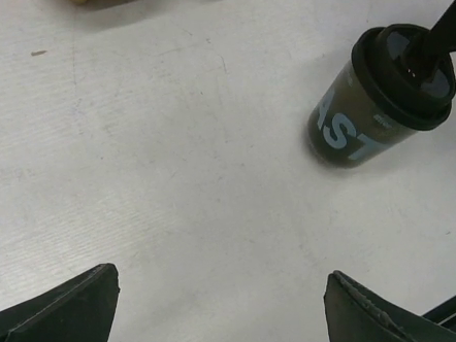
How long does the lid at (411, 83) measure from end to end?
8.4 cm
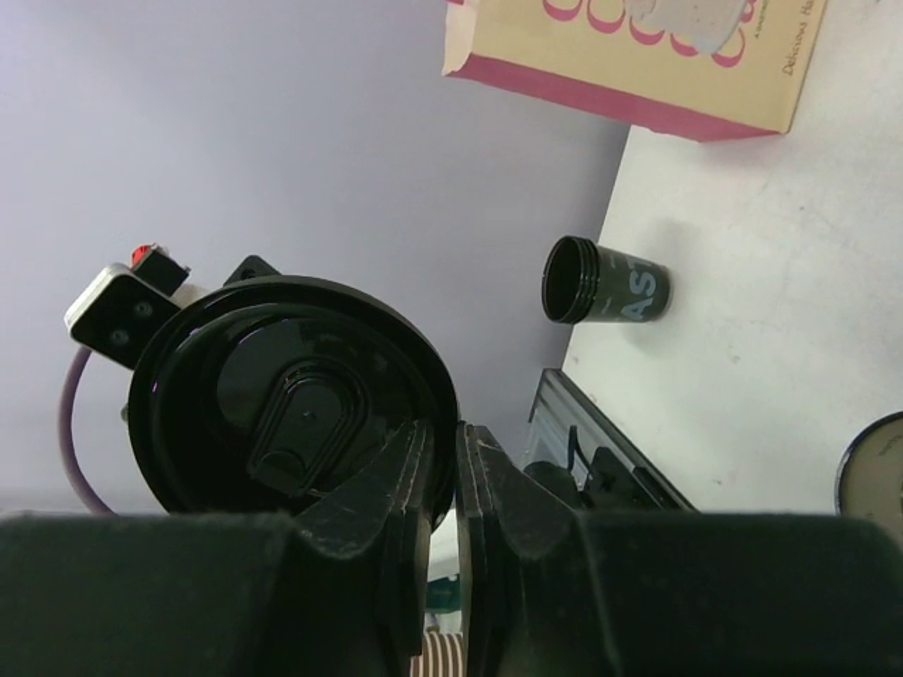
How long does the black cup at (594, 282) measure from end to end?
12.7 cm
